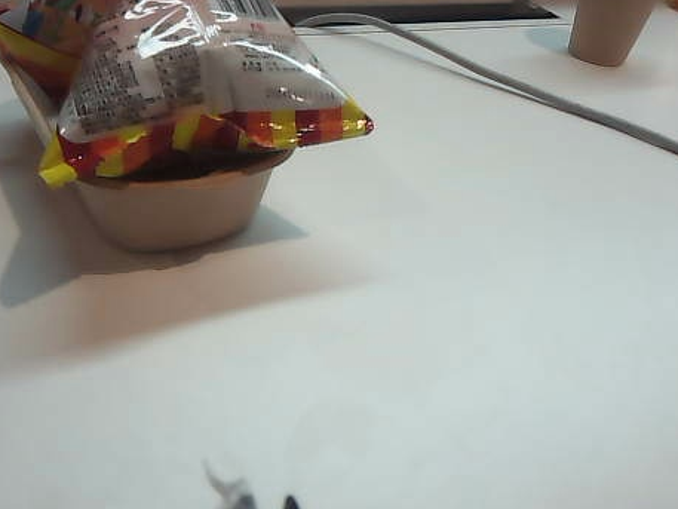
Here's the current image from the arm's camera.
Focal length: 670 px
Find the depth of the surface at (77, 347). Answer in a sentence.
It's roughly 271 mm from the lens.
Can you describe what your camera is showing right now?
A shiny snack packet with red, orange and yellow striped edging rests on a light brown container on a white surface, with a grey cable and a brown cup-like object farther back.
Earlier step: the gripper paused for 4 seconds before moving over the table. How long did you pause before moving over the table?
I paused for 4 seconds.
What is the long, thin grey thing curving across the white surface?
It looks like a cable.
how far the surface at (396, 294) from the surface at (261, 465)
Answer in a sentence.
It comes to 115 mm.
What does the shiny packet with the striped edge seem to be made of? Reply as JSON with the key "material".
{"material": "plastic"}
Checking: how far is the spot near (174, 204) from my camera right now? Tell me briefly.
Somewhere near 295 mm.
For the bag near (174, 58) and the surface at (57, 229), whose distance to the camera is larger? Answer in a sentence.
The more distant is the surface at (57, 229).
